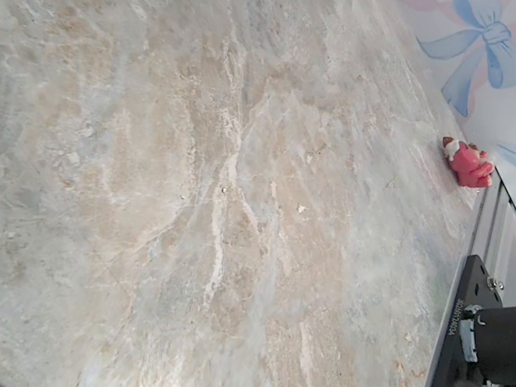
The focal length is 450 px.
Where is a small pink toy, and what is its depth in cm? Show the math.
Location: (469, 163)
Opposite edges: (459, 141), (482, 187)
Apparent size = √((482 - 459)² + (187 - 141)²) = 51 px
Real size ≈ 5.8 cm
Distance = focal length × real size / apparent size = 450 × 5.8 / 51 = 51.2 cm
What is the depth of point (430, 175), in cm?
50.2
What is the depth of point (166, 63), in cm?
27.9
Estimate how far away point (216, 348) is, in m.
0.244
